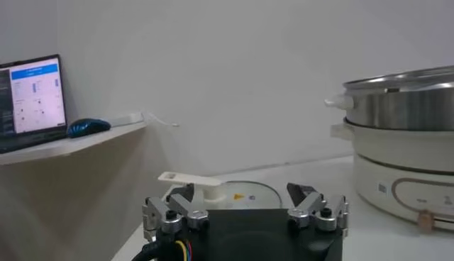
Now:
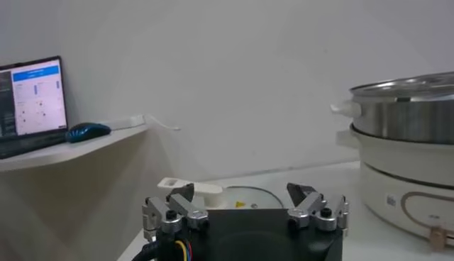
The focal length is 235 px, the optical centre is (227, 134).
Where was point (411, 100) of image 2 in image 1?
[400, 90]
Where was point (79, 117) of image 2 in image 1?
[78, 114]
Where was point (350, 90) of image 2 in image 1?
[344, 84]
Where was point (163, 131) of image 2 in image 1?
[161, 128]
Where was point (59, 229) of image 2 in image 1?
[59, 226]
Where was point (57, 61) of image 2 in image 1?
[56, 59]
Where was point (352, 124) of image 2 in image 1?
[346, 117]
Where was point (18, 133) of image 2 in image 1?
[17, 131]
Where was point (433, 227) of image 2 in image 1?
[421, 211]
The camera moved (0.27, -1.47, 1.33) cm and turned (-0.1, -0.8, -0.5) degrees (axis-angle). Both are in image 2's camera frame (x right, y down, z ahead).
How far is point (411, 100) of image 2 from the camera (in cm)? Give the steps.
In image 1: (400, 90)
Lens distortion: small
Without the rotation = (400, 90) rotated by (0.1, 0.8, 0.5) degrees = (406, 91)
Shift in y = 91 - 100 = -9 px, too small to triangulate
Estimated depth ≈ 30.9 cm
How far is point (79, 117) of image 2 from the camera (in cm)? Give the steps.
In image 1: (78, 114)
Lens distortion: small
Without the rotation = (78, 114) rotated by (0.1, 0.8, 0.5) degrees = (83, 112)
Shift in y = 112 - 117 = -5 px, too small to triangulate
Estimated depth ≈ 74.1 cm
